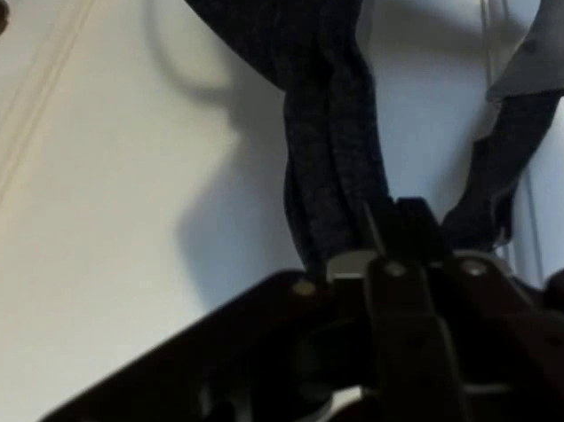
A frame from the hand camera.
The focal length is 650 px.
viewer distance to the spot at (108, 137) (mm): 383
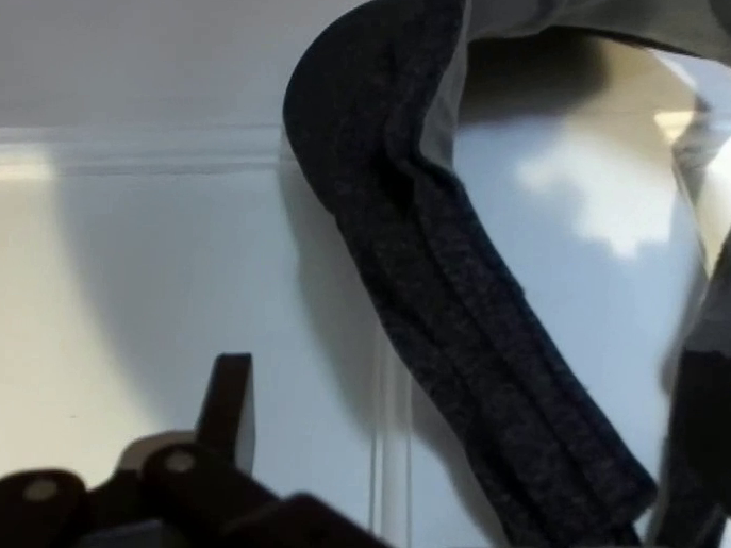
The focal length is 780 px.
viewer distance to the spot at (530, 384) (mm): 191
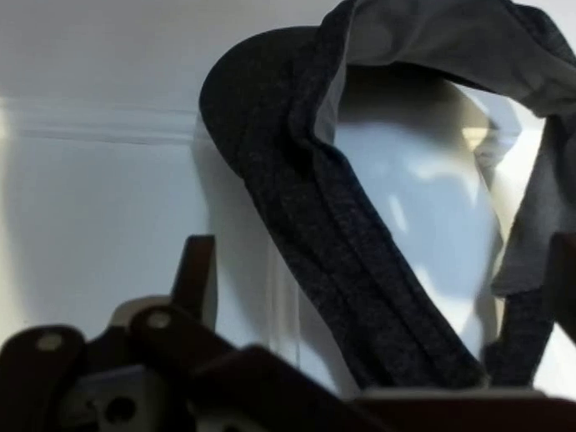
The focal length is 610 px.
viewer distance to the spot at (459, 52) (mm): 323
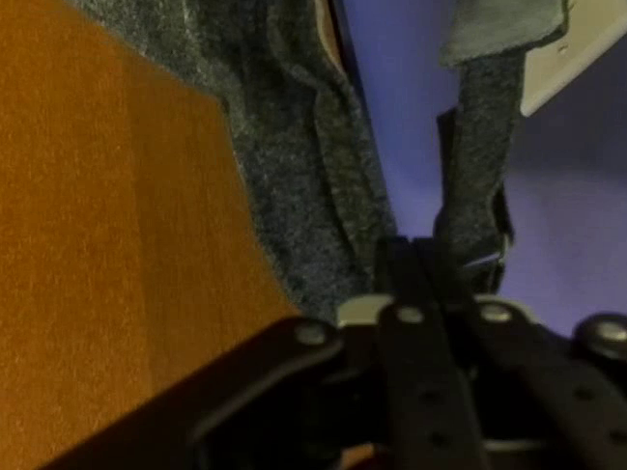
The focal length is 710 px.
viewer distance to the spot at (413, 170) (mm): 514
